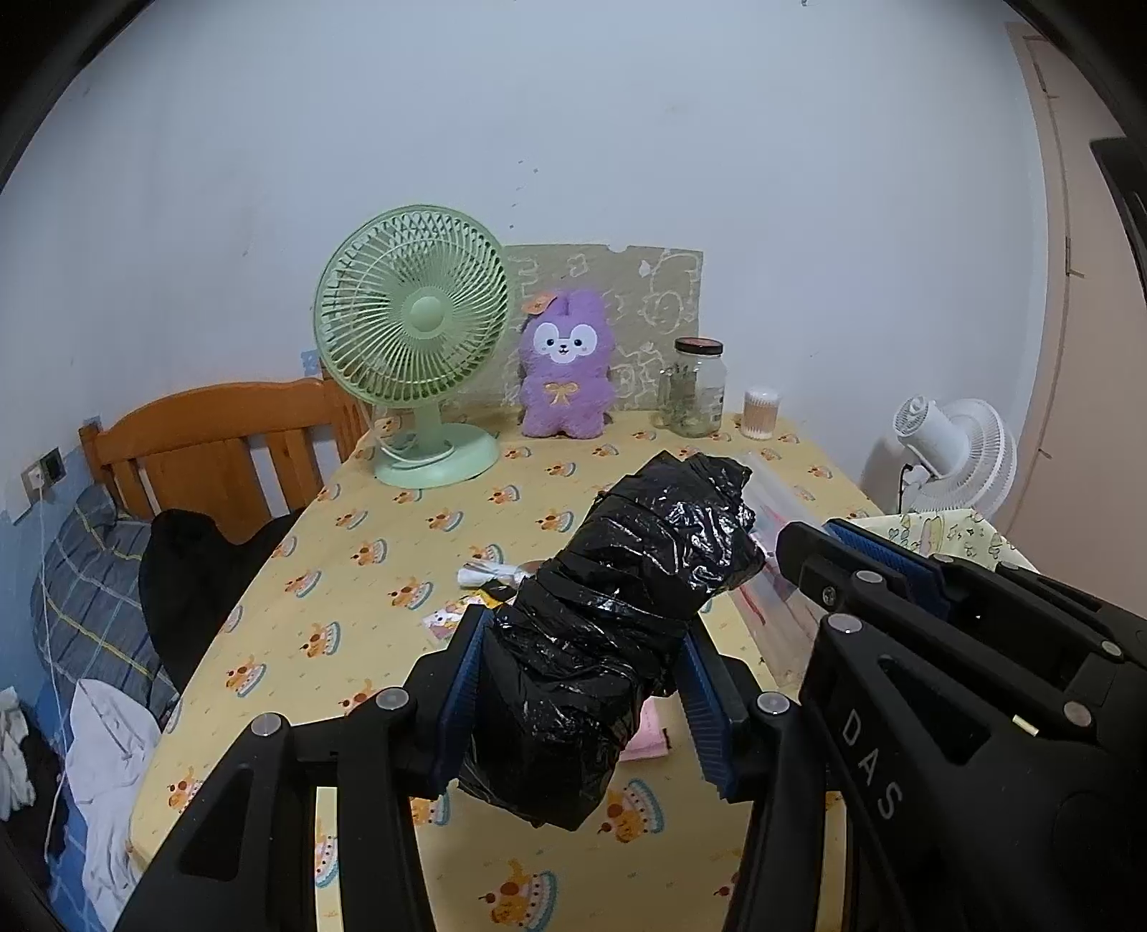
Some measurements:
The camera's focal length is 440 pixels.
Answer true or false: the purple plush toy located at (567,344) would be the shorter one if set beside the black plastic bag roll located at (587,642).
false
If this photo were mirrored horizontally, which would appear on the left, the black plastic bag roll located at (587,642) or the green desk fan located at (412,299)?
the black plastic bag roll
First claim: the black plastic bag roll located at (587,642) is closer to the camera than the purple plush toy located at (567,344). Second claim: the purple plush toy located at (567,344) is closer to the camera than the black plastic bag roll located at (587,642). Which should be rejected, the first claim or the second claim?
the second claim
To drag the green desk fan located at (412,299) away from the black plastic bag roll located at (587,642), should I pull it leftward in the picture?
yes
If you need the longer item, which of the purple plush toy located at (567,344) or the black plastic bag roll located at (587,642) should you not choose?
the black plastic bag roll
